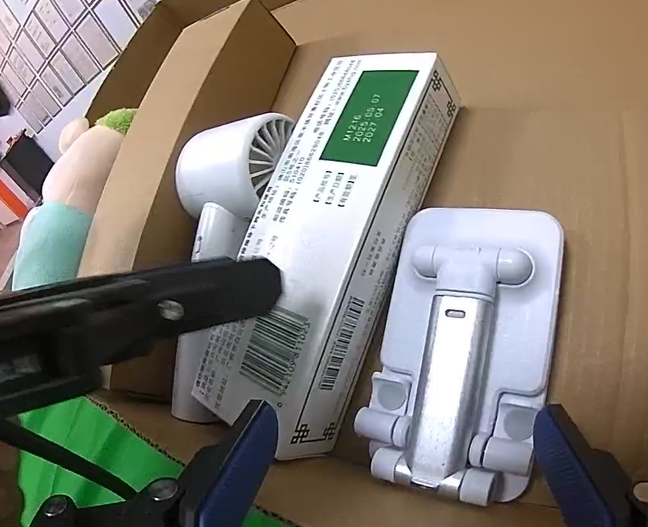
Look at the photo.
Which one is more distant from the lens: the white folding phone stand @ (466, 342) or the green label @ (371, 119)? I think the green label.
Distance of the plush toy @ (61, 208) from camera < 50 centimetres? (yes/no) Yes
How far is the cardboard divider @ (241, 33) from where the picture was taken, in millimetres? 217 millimetres, roughly.
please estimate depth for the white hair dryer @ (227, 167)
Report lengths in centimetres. 17.3 centimetres, roughly.
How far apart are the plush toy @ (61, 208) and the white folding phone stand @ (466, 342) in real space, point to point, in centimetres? 24.4 centimetres or so.
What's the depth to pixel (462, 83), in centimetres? 17.2 centimetres, roughly.
